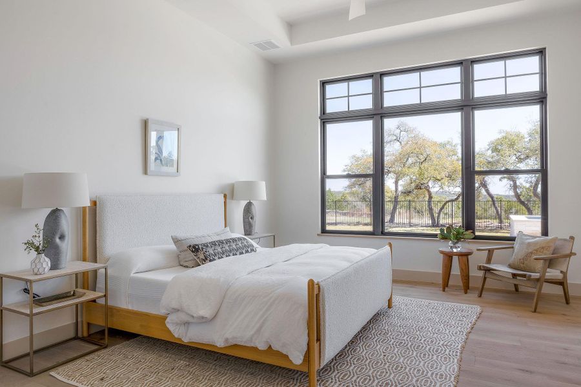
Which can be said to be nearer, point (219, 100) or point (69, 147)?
point (69, 147)

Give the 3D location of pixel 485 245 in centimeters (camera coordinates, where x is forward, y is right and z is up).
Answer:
(477, 238, -63)

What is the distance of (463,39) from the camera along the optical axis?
488 cm

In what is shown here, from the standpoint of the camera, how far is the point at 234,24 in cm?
454

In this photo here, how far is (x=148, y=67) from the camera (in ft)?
12.6

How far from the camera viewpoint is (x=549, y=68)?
14.6ft

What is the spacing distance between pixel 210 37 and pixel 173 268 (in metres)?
2.85

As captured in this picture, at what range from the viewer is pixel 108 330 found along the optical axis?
3.36m

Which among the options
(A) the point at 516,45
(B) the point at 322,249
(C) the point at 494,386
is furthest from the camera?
(A) the point at 516,45

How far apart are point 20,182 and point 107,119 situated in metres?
0.92

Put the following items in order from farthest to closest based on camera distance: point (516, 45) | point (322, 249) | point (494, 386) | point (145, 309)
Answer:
point (516, 45) → point (322, 249) → point (145, 309) → point (494, 386)

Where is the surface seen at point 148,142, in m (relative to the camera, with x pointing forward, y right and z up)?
(3.80, -1.38, 0.49)

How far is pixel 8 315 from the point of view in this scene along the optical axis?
272cm

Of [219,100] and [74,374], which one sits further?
[219,100]

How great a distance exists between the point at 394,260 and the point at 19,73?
455cm

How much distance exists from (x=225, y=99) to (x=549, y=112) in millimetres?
3833

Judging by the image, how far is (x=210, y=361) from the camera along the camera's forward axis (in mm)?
2721

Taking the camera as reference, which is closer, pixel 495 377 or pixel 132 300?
pixel 495 377

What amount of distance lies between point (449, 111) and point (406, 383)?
376 centimetres

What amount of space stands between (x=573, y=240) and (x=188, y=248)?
3831 mm

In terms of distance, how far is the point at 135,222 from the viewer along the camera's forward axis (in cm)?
351

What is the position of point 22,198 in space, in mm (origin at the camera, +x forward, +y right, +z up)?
(2652, -1819, -37)

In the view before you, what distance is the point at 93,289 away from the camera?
3295mm
